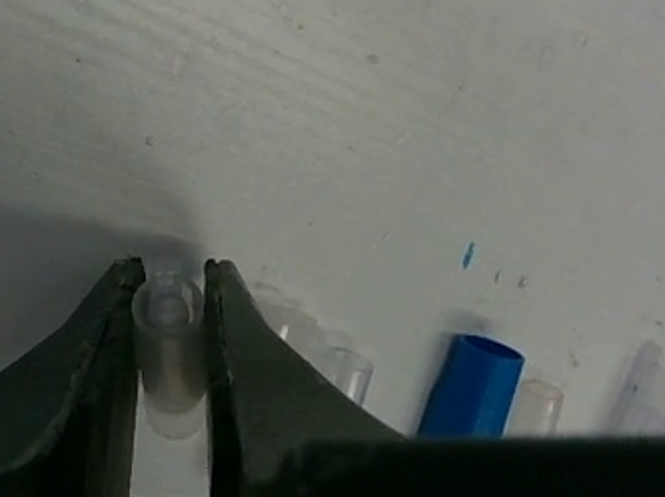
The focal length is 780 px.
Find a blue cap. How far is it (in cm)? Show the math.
Position in the image: (476, 388)
Edge pixels: (436, 381), (509, 406)
Size in pixels = sqrt((509 - 436)^2 + (406 - 381)^2) = 77 px
True size: about 1.7 cm
Depth = focal length * true size / size in pixels = 780 * 1.7 / 77 = 17.2 cm
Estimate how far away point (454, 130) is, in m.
0.171
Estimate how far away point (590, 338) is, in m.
0.197
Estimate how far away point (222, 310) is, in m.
0.116
